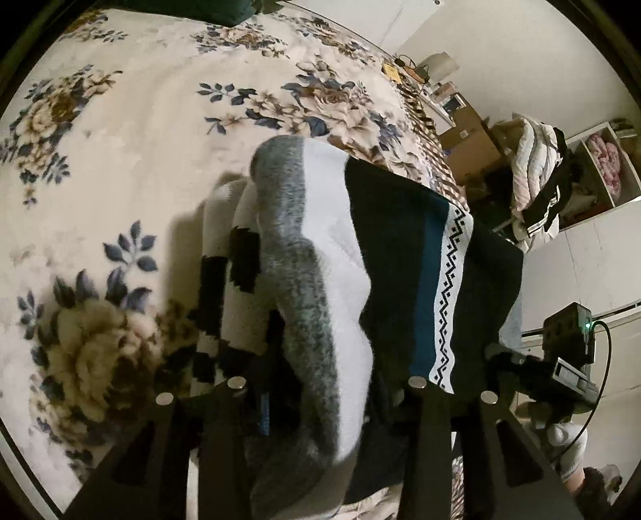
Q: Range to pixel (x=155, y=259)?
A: The image puts pixel (x=155, y=259) at a depth of 17.2 cm.
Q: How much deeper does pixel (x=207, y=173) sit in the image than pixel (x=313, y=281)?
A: The distance from the camera to pixel (x=207, y=173) minus the distance to pixel (x=313, y=281) comes out to 11.9 cm.
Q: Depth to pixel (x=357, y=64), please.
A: From where the picture was taken, pixel (x=357, y=64) is about 55.5 cm away.
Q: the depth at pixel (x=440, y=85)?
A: The distance from the camera to pixel (x=440, y=85) is 99.4 cm.
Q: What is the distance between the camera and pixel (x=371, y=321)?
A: The camera sees pixel (x=371, y=321) at a depth of 16.3 cm.
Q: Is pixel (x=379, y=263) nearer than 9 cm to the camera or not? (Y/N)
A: N
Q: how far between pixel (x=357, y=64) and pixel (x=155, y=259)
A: A string stretched from pixel (x=357, y=64) to pixel (x=155, y=259) would measure 78.6 cm.
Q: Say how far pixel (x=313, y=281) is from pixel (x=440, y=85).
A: Pixel (x=313, y=281) and pixel (x=440, y=85) are 157.0 cm apart.
